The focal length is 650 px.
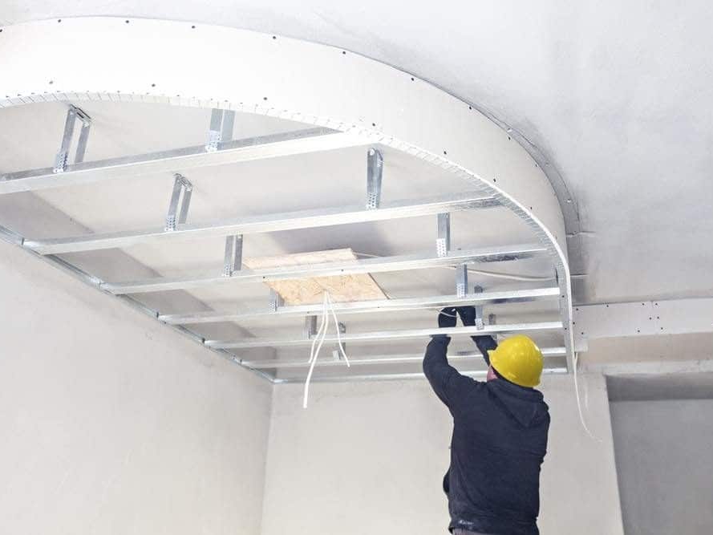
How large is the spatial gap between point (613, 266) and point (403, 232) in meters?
1.15

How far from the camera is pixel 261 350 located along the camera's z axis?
5095mm

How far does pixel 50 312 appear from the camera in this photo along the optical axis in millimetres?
3187

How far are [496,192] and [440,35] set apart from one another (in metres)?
0.59

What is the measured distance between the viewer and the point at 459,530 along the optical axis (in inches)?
108

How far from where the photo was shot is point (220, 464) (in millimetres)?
4485

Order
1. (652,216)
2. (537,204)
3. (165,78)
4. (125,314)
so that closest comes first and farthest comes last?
1. (165,78)
2. (537,204)
3. (652,216)
4. (125,314)

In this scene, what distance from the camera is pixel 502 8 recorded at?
1.85 metres

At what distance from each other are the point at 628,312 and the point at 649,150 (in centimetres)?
171

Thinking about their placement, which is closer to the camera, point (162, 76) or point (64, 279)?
point (162, 76)

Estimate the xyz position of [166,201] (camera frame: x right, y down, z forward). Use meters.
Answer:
(-0.91, -0.31, 3.10)

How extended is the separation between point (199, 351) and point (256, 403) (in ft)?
2.78

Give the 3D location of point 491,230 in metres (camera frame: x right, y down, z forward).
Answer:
(0.65, -0.18, 3.17)

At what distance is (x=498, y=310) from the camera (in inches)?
165

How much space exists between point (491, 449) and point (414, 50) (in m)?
1.68

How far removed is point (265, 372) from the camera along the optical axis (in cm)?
523

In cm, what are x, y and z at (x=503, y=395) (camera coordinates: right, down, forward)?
(63, 55, 281)

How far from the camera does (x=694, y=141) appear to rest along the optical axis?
2400 millimetres

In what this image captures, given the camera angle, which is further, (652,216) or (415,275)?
(415,275)

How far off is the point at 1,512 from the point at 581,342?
3179 mm

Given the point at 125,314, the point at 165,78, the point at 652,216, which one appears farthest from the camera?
the point at 125,314

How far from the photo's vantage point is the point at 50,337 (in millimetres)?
3175

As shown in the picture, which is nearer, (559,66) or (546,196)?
(559,66)
